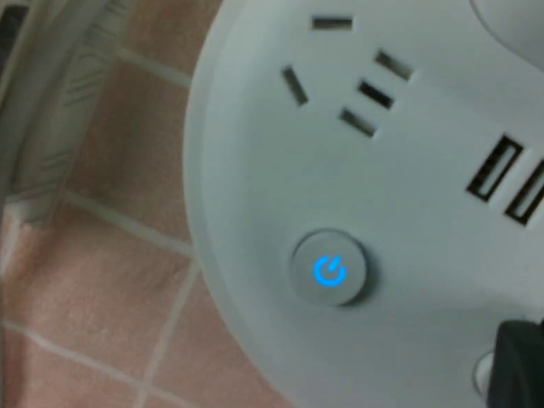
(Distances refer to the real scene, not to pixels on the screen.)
What distance is there between the spot at <291, 306> and the spot at <15, 328>? 3.4 inches
Between the spot at <454, 316> and the spot at <213, 333>, what's closest to the camera? the spot at <454, 316>
The spot at <238, 336> — depth? 5.4 inches
How far is the spot at <342, 40> to the spot at <454, 316>? 2.3 inches
How far back from the lens is the spot at <342, 40>? 4.7 inches
